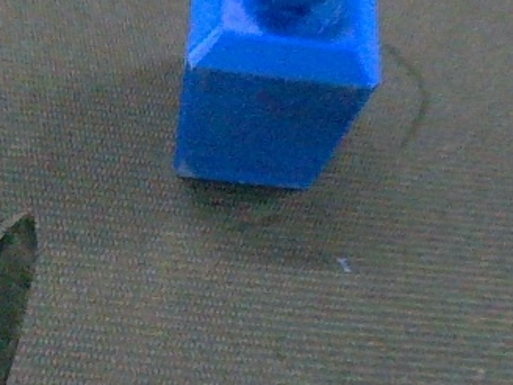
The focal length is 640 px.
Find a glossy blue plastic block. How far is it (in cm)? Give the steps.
Position in the image: (282, 72)
Edges: (189, 36), (379, 56)
Span in the image = sqrt((379 - 189)^2 + (56 - 36)^2) = 191 px
Real span: about 4.6 cm
Depth = focal length * real span / span in the image = 640 * 4.6 / 191 = 15.4 cm
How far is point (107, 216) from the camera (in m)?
0.20
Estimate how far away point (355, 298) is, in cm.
20.1
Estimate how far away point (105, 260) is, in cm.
19.4
